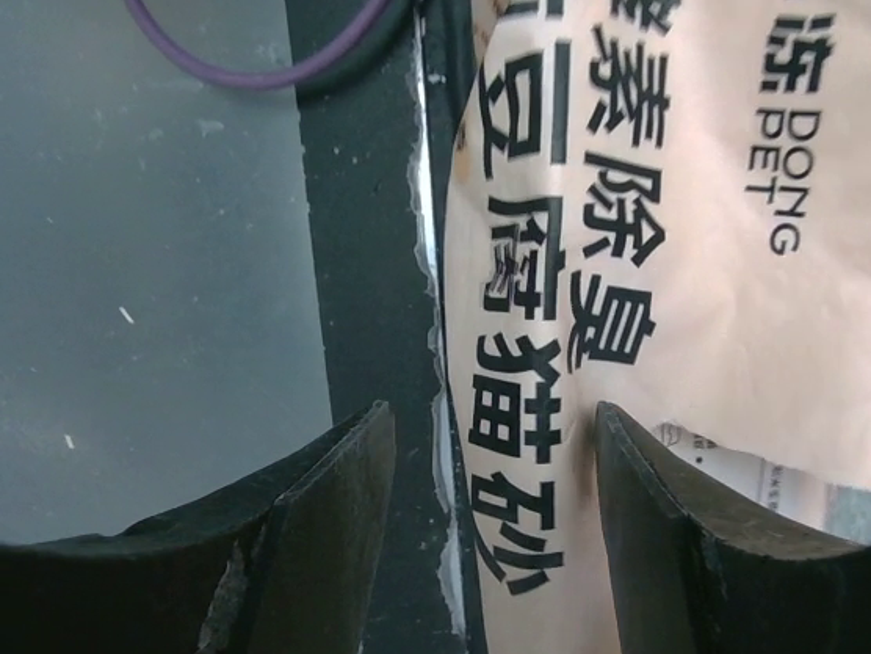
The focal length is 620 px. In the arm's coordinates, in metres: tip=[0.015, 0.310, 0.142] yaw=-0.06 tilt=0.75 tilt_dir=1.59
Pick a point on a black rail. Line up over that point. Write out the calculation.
Black rail: at (368, 204)
Where the gripper would land: (491, 418)
Offset right in the image ≈ -0.070 m
Offset up in the image ≈ 0.064 m
Image right, in the arm's axes = (cos(yaw), sin(yaw)) = (cos(-0.06), sin(-0.06)) = (0.998, -0.060)
Image up, in the arm's axes = (-sin(yaw), cos(yaw)) = (0.060, 0.998)
Move = offset right × image right + offset up × image up = -0.070 × (0.998, -0.060) + 0.064 × (0.060, 0.998) = (-0.066, 0.068) m
New position = tip + move = (0.015, 0.310) + (-0.066, 0.068) = (-0.051, 0.378) m
Length of the move = √((-0.066)² + 0.068²) = 0.095 m
Lined up before the move (within 0.02 m)? 0.095 ≥ 0.02, so no
